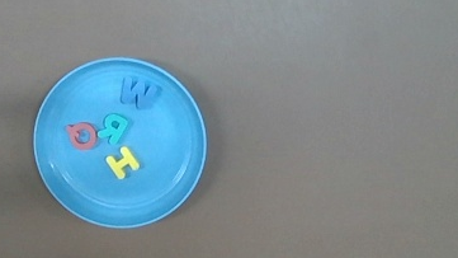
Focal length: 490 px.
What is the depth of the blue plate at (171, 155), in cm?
55.8
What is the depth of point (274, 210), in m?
0.592
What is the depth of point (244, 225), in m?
0.596
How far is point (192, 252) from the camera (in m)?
0.603
